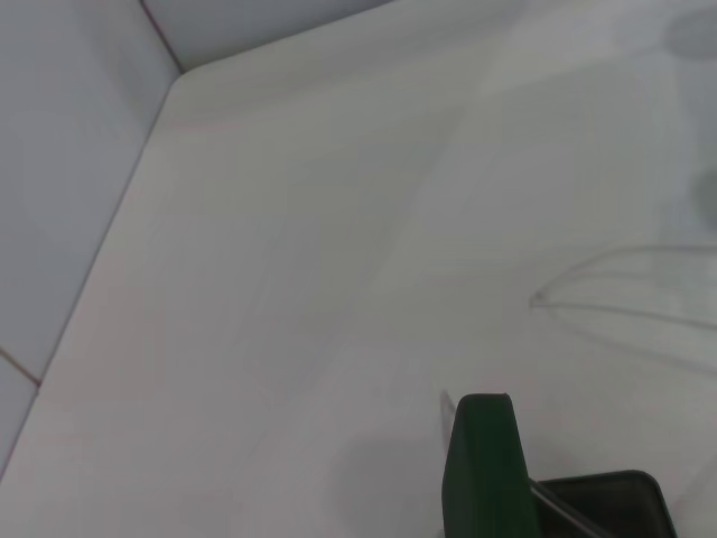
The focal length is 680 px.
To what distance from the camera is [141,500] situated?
0.355m

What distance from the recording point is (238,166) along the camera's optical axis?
547 mm

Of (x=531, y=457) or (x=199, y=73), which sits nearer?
(x=531, y=457)

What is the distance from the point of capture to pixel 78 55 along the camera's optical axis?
21.06 inches

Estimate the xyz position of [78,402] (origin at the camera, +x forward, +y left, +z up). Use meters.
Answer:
(0.421, 0.166, -0.080)

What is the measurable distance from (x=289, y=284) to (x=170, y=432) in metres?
0.113

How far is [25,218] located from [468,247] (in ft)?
0.942

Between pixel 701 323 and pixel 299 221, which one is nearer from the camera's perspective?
pixel 701 323

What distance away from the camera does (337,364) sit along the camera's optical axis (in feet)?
1.218

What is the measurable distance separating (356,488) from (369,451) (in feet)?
0.062

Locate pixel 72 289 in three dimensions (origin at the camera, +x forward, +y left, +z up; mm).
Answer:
(484, 196, -12)

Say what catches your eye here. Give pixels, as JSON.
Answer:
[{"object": "case lid", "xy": [481, 471]}]

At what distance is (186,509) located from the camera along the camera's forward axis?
0.342m

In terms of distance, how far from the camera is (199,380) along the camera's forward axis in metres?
0.400

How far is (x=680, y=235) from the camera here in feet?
1.144

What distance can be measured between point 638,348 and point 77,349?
343mm

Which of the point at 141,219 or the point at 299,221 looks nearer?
the point at 299,221

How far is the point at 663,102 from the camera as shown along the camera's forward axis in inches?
16.60
